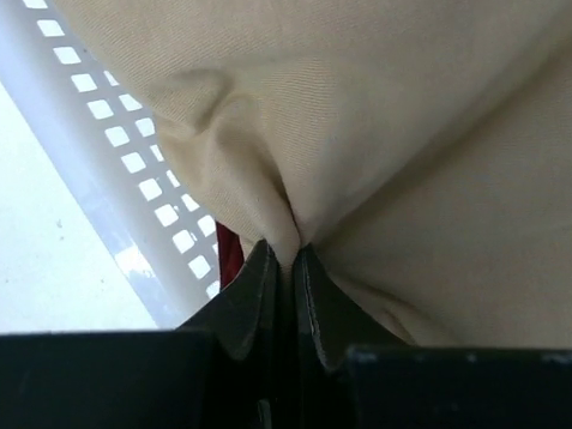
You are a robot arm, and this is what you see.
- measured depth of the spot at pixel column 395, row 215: 15.0 cm
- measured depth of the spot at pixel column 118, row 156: 14.9 cm
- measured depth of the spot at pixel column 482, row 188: 14.7 cm
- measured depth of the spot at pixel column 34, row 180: 29.7 cm
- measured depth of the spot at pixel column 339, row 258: 15.3 cm
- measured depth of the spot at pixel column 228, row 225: 13.8 cm
